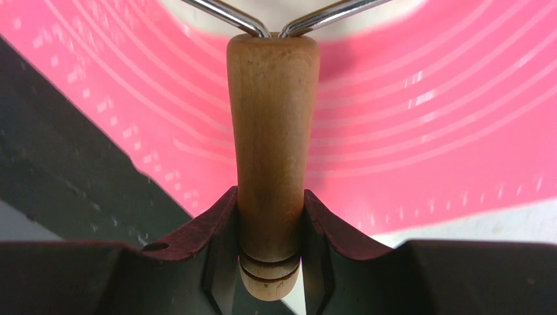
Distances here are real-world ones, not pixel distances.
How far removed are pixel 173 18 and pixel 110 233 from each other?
19.4 centimetres

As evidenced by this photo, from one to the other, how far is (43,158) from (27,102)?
0.045 metres

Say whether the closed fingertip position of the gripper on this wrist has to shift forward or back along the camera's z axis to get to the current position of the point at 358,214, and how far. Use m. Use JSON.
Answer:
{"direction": "forward", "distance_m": 0.046}

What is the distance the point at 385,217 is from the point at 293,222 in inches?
4.06

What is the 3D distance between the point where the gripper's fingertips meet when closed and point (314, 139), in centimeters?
3.7

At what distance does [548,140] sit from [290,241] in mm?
142

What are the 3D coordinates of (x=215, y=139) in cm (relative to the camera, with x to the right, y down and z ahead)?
(-3.5, -1.0, 16.2)

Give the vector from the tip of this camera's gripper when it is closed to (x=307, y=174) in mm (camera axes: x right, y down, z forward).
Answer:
(22, -8, 25)

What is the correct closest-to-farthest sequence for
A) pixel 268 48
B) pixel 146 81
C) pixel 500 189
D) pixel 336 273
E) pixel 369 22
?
pixel 336 273
pixel 268 48
pixel 369 22
pixel 146 81
pixel 500 189

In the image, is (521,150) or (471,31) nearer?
(471,31)

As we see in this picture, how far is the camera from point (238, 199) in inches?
4.78

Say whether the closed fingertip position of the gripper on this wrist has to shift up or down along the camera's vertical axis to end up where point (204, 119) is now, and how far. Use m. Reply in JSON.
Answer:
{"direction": "up", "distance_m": 0.038}

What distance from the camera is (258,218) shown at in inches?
4.50

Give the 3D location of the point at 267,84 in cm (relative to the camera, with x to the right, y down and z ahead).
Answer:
(-0.3, -2.3, 8.8)

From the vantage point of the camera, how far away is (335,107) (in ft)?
0.466

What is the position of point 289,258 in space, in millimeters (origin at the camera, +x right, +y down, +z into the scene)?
(6, 45, 126)

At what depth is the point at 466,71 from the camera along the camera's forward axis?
0.409 feet

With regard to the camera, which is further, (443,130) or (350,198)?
(350,198)

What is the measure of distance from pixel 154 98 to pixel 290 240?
0.099 meters

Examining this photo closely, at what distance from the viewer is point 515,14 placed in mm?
109

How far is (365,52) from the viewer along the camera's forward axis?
12.3 cm

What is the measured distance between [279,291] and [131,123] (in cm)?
12.0

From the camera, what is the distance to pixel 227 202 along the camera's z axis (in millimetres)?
115

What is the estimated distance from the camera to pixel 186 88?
14.3cm

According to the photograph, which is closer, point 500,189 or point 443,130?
point 443,130

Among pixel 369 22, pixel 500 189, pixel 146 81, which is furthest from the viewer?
pixel 500 189

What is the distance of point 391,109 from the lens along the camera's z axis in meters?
0.140
